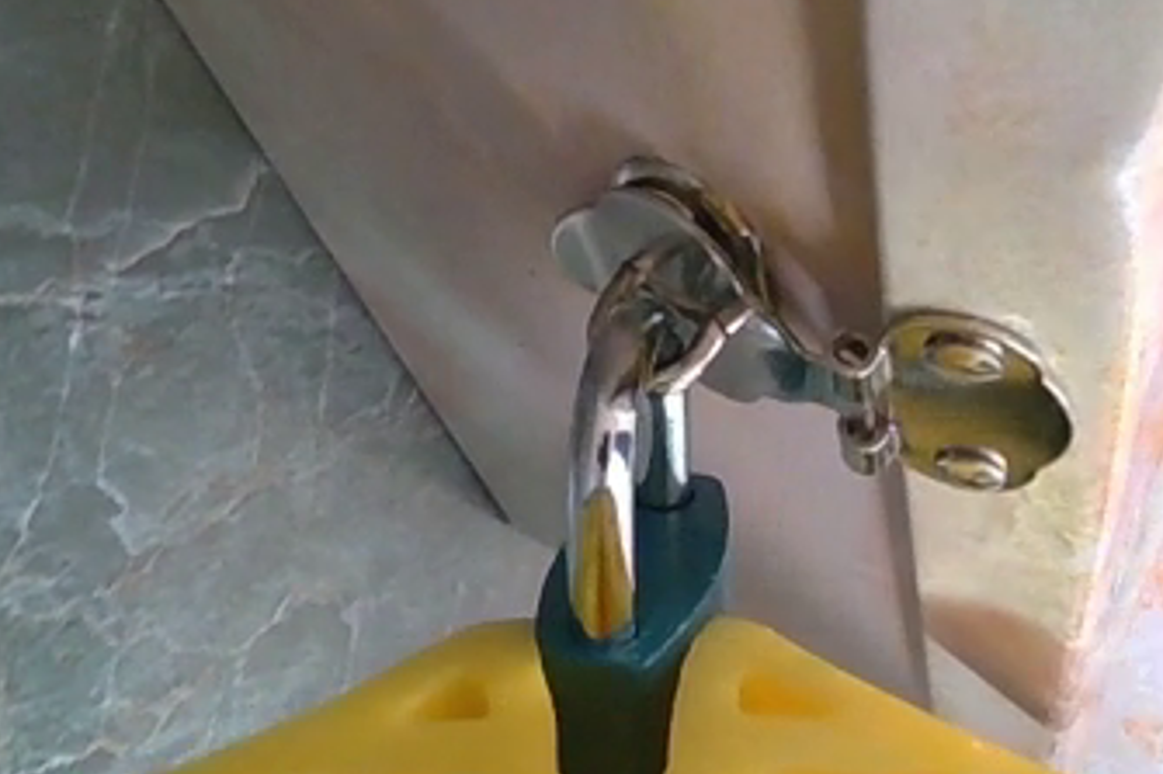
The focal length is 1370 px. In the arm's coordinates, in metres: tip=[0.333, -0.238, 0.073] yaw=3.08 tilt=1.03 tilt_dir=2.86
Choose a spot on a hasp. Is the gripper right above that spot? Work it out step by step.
Hasp: at (890, 383)
Spot straight below the gripper: (25, 382)
Offset right in the image ≈ 0.016 m
Offset up in the image ≈ 0.022 m
Image right, in the arm's axes = (cos(yaw), sin(yaw)) = (cos(3.08), sin(3.08)) = (-0.998, 0.062)
Image up, in the arm's axes = (-sin(yaw), cos(yaw)) = (-0.062, -0.998)
Move = offset right × image right + offset up × image up = 0.016 × (-0.998, 0.062) + 0.022 × (-0.062, -0.998) = (-0.017, -0.021) m
Goal = tip + move = (0.333, -0.238) + (-0.017, -0.021) = (0.316, -0.259) m
Distance to move = √((-0.017)² + (-0.021)²) = 0.027 m
Lined up (within 0.02 m)? 0.027 ≥ 0.02, so no
